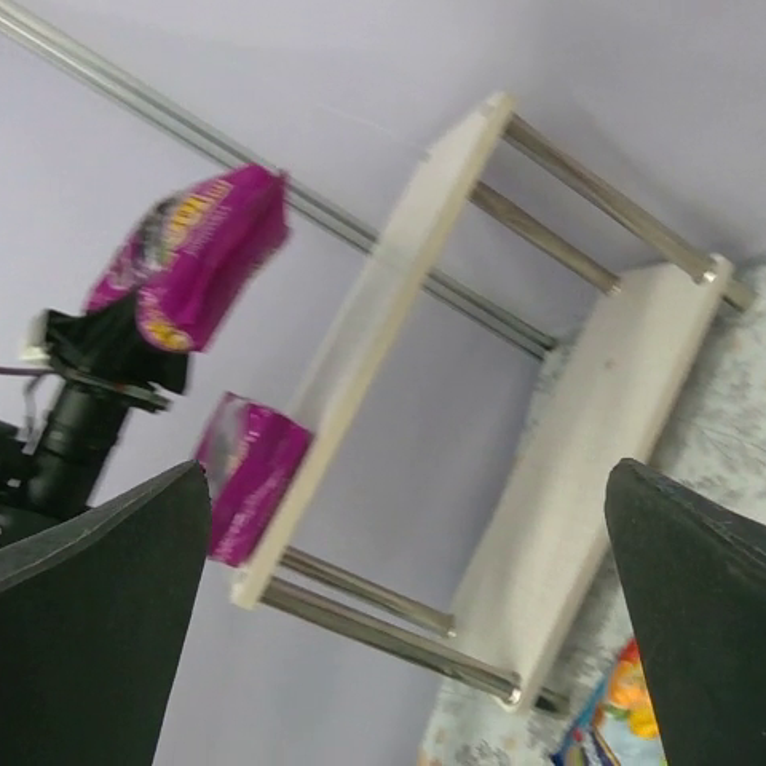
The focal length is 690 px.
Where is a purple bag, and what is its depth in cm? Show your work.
Pixel: (208, 235)
Edge pixels: (139, 329), (260, 166)
Apparent span = √((260 - 139)² + (329 - 166)²) = 203 px
Real span ≈ 13.9 cm
Depth = focal length × real span / apparent span = 690 × 13.9 / 203 = 47.2 cm
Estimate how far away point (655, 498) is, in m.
0.121
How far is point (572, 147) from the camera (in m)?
0.726
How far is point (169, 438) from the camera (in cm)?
84.2
